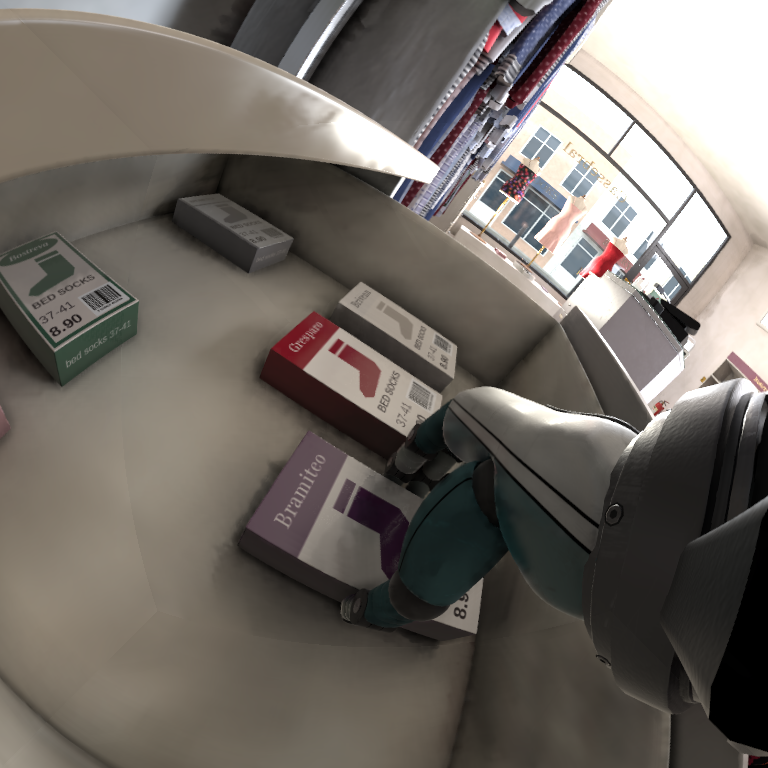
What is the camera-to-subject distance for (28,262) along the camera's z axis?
5.04 inches

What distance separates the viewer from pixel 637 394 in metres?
0.187

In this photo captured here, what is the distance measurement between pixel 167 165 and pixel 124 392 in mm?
269

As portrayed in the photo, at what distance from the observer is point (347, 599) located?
0.434 ft

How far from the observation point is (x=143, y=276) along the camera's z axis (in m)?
0.226

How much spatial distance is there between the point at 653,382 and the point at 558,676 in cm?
213.1

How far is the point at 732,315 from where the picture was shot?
3205mm

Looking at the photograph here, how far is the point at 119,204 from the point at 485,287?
0.405 m

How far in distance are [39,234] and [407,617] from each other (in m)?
0.371

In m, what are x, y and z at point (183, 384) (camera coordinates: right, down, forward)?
(-0.129, 0.000, 0.189)

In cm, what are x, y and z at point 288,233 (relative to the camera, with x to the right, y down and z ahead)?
(-11.8, -18.6, 37.5)

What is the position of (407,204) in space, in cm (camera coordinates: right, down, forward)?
(5.5, -42.3, 71.2)

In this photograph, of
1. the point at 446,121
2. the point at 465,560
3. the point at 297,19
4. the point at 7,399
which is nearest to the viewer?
the point at 465,560

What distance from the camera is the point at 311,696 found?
10.6cm

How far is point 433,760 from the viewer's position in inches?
3.78

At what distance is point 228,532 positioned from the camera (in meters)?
0.147

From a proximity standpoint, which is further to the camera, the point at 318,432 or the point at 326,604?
the point at 318,432

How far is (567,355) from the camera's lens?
28.9 centimetres

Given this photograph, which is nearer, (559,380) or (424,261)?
(559,380)

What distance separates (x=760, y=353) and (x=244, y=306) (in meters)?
5.791

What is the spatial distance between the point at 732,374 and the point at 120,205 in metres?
5.860

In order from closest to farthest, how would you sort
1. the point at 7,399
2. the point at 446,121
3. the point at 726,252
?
the point at 7,399, the point at 446,121, the point at 726,252
